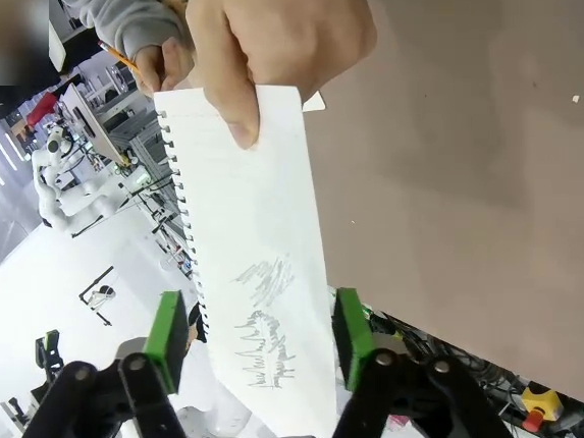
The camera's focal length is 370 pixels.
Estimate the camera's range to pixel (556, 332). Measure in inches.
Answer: 11.8 in.
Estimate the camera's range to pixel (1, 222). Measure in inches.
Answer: 105.9 in.
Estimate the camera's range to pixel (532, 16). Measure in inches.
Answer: 6.1 in.
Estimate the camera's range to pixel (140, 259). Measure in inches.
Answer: 108.7 in.
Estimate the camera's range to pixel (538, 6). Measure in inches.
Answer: 5.8 in.
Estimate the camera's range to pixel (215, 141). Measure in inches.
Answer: 6.8 in.
